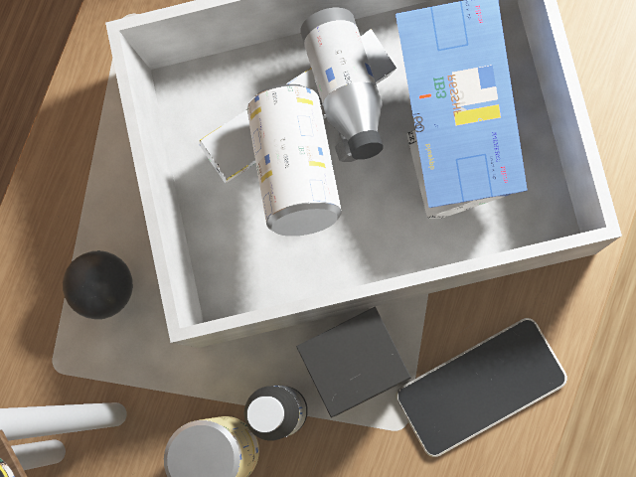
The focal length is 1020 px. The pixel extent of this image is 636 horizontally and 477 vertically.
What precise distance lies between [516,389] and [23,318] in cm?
49.2

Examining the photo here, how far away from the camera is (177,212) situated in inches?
39.75

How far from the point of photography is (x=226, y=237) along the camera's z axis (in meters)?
1.019

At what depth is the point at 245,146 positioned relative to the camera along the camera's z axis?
0.952 metres

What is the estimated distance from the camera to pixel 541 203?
39.20 inches

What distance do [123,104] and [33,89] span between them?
0.814 metres

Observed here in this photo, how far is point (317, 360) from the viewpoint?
0.903 m

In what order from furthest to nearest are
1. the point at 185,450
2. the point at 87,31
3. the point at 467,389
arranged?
the point at 87,31 > the point at 467,389 > the point at 185,450

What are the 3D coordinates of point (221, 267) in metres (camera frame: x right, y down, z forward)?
(-0.096, 0.029, 1.015)

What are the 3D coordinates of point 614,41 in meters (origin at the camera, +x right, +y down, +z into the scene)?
(0.297, -0.198, 1.016)

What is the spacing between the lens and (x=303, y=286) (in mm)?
1005

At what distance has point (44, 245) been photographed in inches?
40.85

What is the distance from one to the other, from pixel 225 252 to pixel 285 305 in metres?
0.152

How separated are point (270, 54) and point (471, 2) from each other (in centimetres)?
24.2

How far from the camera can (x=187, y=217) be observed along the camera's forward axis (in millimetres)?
1025

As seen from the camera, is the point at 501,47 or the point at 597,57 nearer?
the point at 501,47

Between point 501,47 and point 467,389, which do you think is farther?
point 467,389

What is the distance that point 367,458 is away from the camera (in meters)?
0.978

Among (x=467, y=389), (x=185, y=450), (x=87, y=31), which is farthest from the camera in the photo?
(x=87, y=31)

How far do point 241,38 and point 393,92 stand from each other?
0.528 feet

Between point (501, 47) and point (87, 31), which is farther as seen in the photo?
point (87, 31)

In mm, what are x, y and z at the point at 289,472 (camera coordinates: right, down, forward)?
(-27, 226, 983)

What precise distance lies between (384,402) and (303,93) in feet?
1.012
